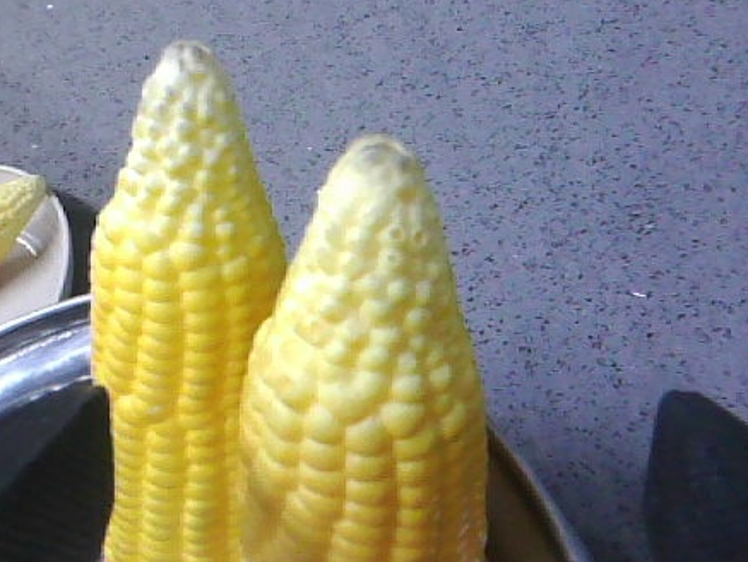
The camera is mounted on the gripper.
Q1. In 3D, how far are the fingertips from the cream plate at (33, 278), in cm? Roughly is fine. Write numbers in words.
A1. Thirty-six centimetres.

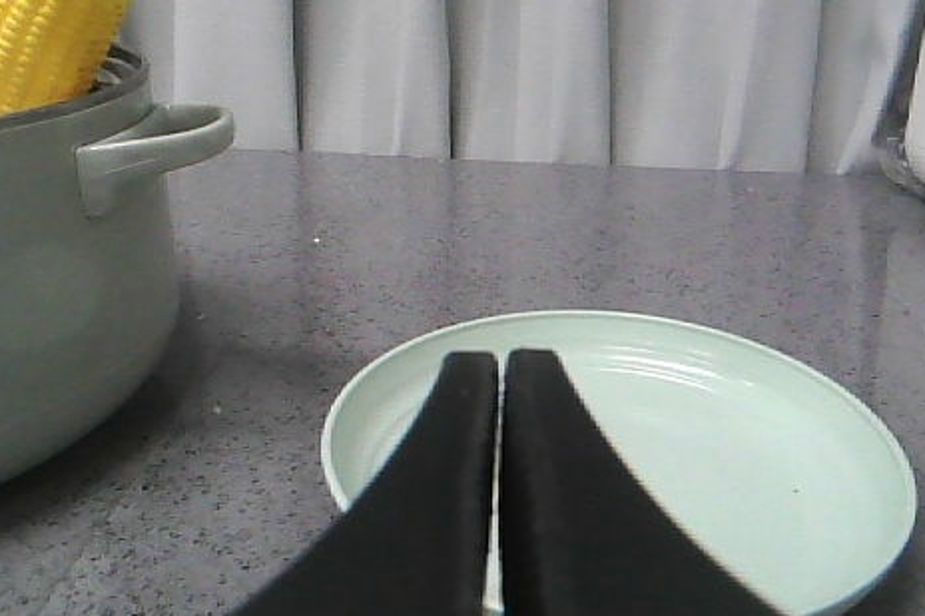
Q2. In 3D, how far are the fingertips from the pot at (22, 272), in cm? Roughly is fine. Write numbers in words.
A2. Twenty-five centimetres.

